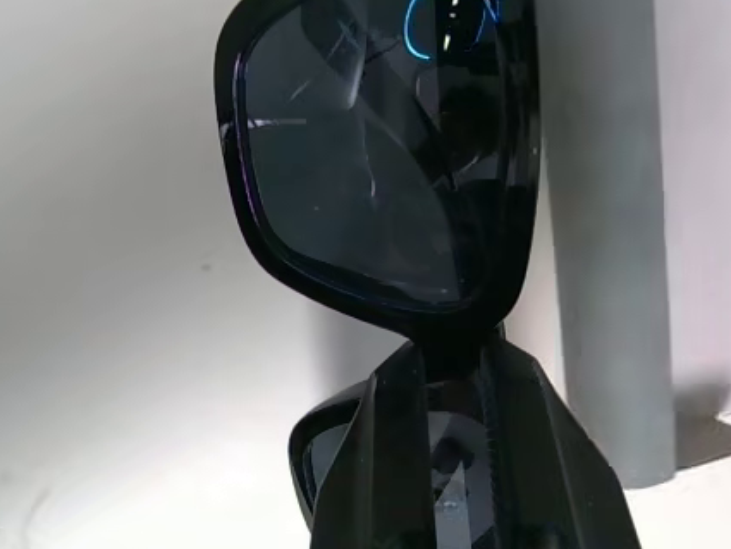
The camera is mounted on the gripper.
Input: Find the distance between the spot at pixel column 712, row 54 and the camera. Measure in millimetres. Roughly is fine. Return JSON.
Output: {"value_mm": 196}
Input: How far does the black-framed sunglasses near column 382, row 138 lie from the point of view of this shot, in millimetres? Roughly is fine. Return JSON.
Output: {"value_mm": 121}
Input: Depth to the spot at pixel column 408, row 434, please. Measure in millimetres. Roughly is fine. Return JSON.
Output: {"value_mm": 100}
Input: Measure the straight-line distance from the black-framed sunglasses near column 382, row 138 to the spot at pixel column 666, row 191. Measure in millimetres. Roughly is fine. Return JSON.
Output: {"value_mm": 117}
